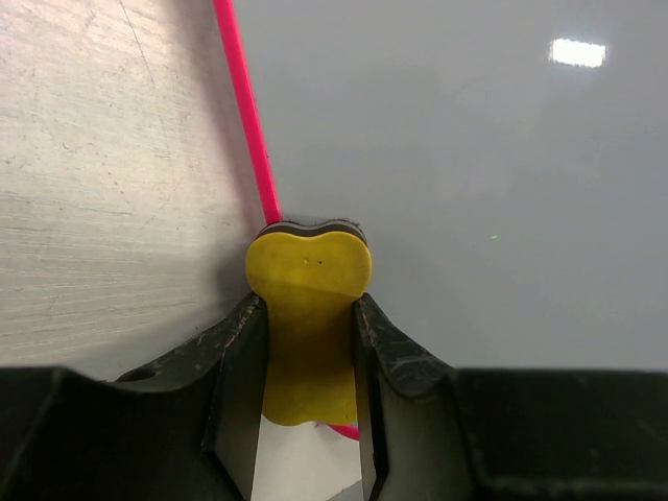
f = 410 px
Can you tell how much farther the camera is from the yellow eraser at pixel (308, 303) than from the point at (421, 373)?
=> 55mm
Need to know how much deeper the point at (249, 123) is than the point at (95, 110).
=> 30mm
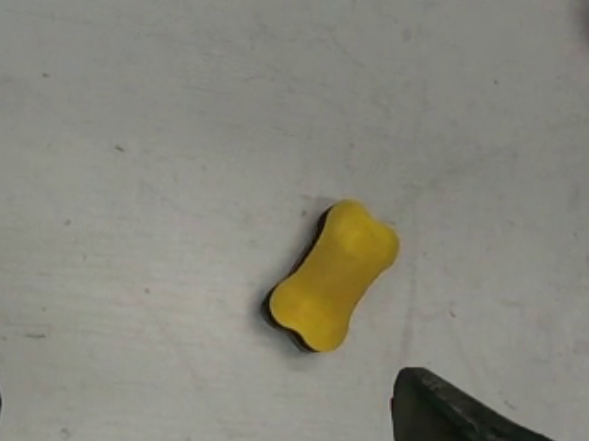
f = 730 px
Can you tell how much farther the camera is from the point at (397, 30) than from the eraser at pixel (333, 275)?
=> 69mm
Need to know how much deeper the point at (527, 71) is than the point at (17, 209).
=> 123mm
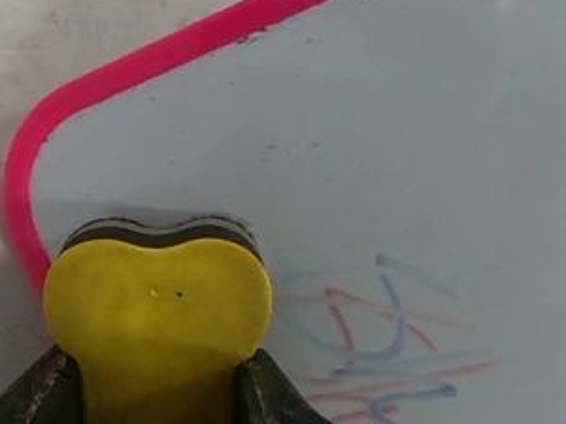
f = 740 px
Can you tell how much farther the camera is from the point at (16, 106) than from the yellow peanut-shaped eraser at pixel (161, 315)?
=> 31mm
